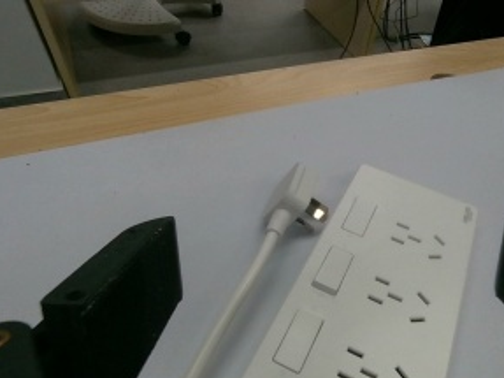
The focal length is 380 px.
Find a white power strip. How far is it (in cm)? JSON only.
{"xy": [348, 364], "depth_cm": 17.6}
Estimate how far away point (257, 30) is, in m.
1.743
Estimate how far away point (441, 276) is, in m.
0.213
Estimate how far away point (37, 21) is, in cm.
108.5
